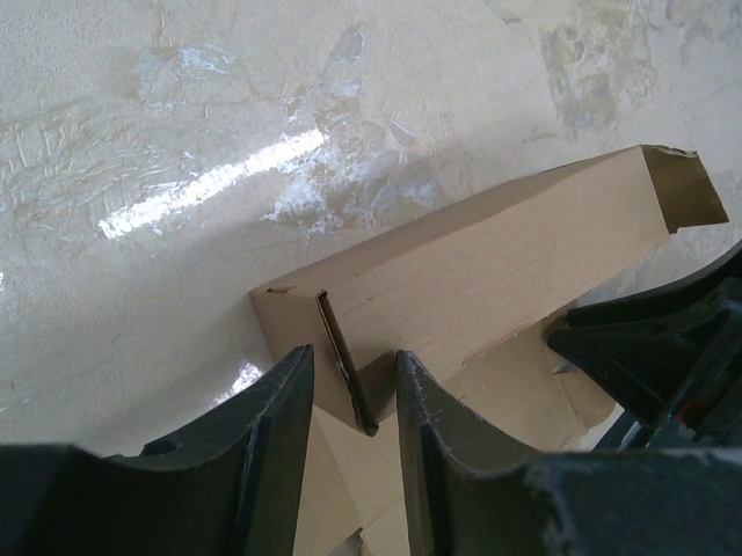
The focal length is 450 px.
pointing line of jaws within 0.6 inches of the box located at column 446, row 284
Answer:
no
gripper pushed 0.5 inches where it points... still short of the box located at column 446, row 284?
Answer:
yes
